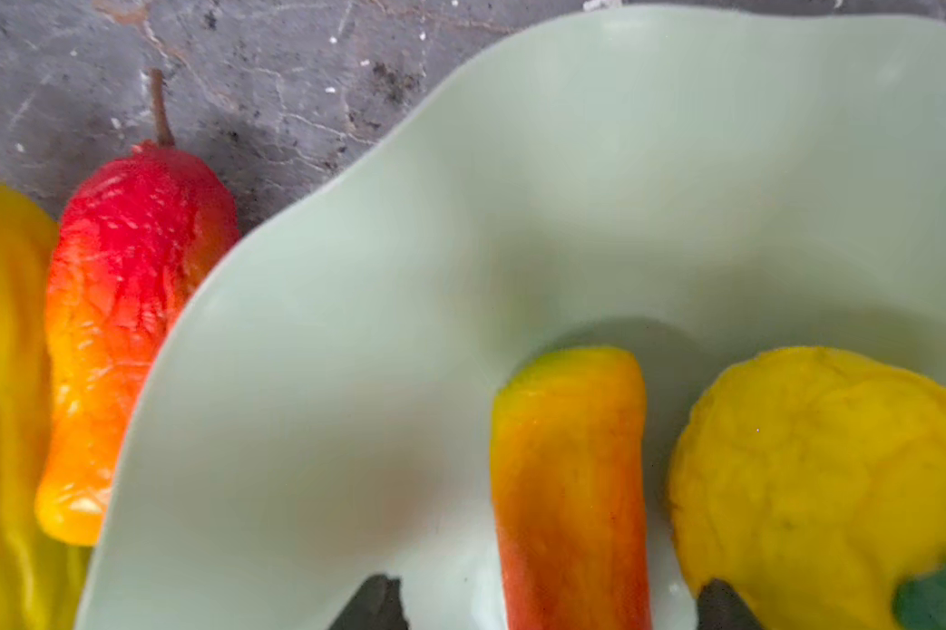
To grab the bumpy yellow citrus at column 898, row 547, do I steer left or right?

Right.

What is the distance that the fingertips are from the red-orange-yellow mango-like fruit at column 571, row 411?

3.6 cm.

